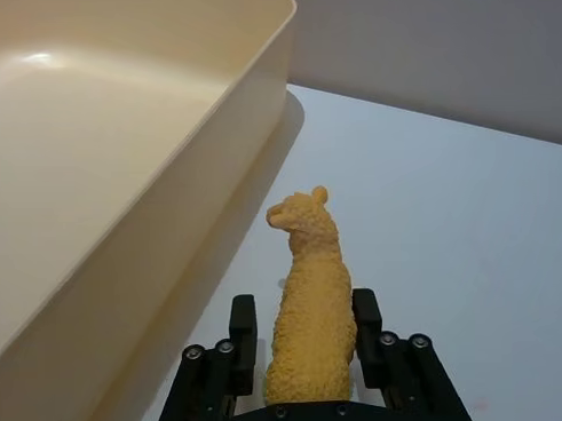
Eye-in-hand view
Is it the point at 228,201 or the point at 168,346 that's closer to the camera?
The point at 168,346.
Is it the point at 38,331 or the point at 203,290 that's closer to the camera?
The point at 38,331.
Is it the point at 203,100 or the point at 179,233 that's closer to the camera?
The point at 179,233.
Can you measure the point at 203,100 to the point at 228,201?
~11.6 cm.
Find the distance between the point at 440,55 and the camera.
~31.9 cm.
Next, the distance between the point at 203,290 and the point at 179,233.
~3.9 cm.
